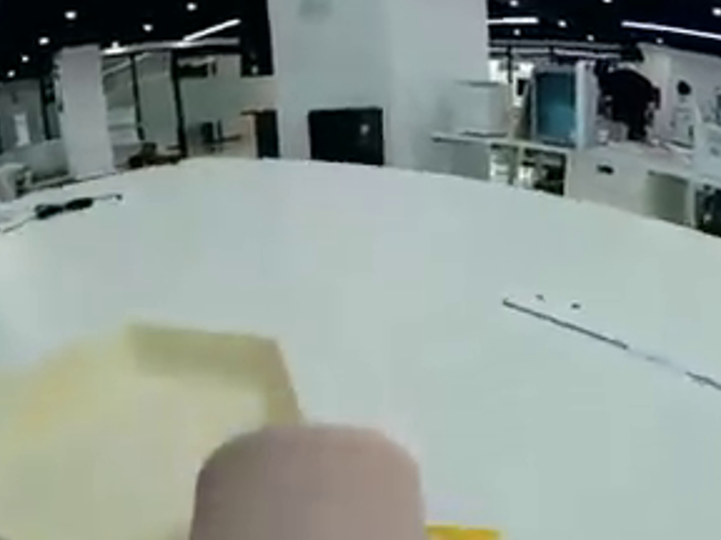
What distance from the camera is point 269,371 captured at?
12.02 inches

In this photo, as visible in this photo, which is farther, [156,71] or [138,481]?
[156,71]

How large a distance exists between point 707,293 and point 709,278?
7.2 cm

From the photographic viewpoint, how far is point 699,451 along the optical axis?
0.26 m

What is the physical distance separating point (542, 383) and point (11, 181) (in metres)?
5.65

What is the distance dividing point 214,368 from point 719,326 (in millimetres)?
465

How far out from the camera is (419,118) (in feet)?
10.04

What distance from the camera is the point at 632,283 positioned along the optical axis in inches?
21.14

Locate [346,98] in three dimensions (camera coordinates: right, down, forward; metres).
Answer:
(-0.061, -1.056, 3.128)

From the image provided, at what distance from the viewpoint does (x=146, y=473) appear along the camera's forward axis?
0.24m

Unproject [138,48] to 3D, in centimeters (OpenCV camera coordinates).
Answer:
(-260.4, -291.5, 583.7)

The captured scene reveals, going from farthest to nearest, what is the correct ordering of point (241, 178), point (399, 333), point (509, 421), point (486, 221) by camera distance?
point (241, 178) > point (486, 221) > point (399, 333) > point (509, 421)

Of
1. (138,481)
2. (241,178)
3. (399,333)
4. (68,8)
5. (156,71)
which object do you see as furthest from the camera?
(156,71)

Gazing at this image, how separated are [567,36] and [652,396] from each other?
7190 millimetres

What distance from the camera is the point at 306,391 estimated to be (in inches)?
13.01

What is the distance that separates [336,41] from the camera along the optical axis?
3.07 metres

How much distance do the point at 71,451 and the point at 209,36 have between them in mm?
7051

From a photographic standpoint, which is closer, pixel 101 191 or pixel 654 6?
pixel 101 191

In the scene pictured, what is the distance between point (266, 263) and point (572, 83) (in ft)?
6.95

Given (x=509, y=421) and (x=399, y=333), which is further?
(x=399, y=333)

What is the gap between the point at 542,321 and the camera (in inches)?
17.12

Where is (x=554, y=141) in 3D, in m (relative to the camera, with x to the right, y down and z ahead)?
(0.933, -0.653, 2.400)

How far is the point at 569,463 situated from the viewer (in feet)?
0.85
